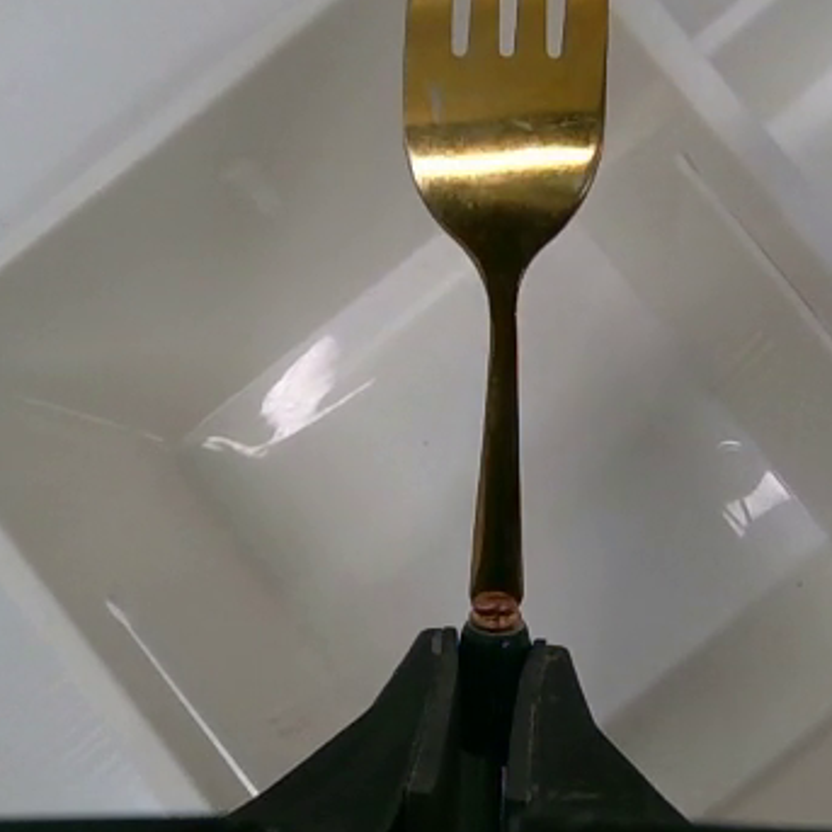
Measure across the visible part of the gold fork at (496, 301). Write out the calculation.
Physical span: about 7.2 cm
Edges: (485, 629), (506, 54)
Span in pixels = sqrt((506 - 485)^2 + (629 - 54)^2) = 575 px
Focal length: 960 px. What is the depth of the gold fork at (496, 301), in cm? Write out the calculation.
Distance = focal length * physical span / span in pixels = 960 * 7.2 / 575 = 12.0 cm
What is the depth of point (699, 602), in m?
0.241
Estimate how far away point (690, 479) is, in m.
0.241
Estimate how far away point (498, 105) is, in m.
0.113
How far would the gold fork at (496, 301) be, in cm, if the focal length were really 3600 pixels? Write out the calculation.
Distance = focal length * physical span / span in pixels = 3600 * 7.2 / 575 = 45.1 cm
